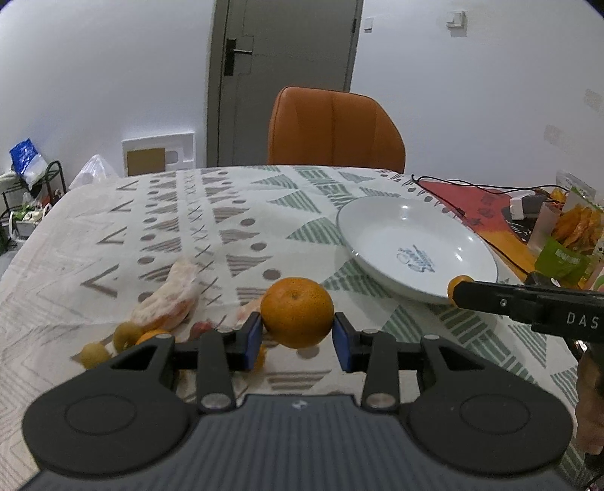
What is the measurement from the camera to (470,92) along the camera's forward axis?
0.788 meters

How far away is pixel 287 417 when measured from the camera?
0.053 m

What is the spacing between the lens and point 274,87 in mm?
1449

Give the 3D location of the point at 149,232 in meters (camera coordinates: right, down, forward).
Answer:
(-0.181, -0.024, 0.305)

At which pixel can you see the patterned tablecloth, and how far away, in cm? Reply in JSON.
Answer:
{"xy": [210, 211], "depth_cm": 35.0}

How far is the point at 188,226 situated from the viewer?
12.74 inches

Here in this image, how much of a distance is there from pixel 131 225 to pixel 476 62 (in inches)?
46.14

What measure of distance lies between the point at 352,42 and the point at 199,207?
1687mm

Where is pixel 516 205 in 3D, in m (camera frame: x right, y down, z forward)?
(0.517, -0.111, 0.515)

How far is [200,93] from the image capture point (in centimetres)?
134.1

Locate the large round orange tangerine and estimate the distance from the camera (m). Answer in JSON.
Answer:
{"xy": [297, 313], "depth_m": 0.139}

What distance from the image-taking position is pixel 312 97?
0.741 m

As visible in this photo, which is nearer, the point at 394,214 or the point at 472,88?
the point at 394,214

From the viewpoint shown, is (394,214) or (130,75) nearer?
(394,214)

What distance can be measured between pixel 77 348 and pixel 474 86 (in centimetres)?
123.8

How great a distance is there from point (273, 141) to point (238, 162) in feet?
3.530

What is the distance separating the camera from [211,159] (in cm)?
158.8

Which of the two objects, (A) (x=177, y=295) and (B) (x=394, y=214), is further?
(B) (x=394, y=214)

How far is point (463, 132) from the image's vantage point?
88.0 centimetres
